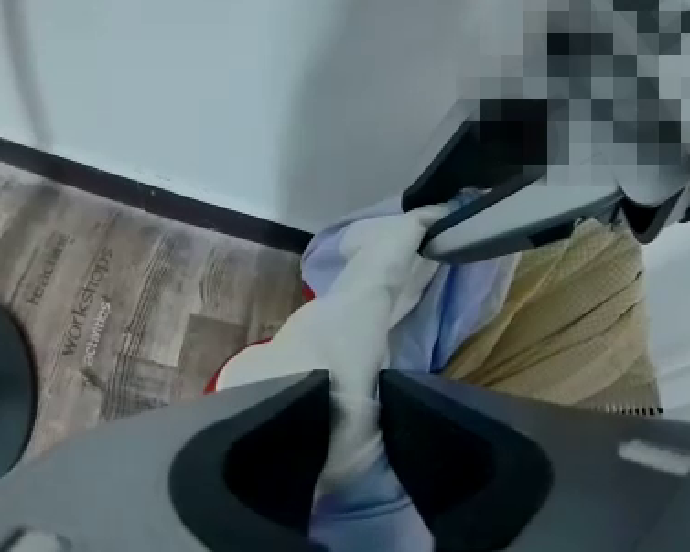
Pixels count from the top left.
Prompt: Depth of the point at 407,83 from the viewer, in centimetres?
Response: Approximately 25.2 cm.

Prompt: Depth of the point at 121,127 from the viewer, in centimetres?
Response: Approximately 28.5 cm.

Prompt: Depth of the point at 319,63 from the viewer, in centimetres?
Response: Approximately 23.6 cm.

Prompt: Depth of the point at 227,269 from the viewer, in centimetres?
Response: Approximately 46.5 cm.

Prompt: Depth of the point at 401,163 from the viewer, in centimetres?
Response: Approximately 34.8 cm.

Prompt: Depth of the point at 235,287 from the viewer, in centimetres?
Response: Approximately 45.9 cm.

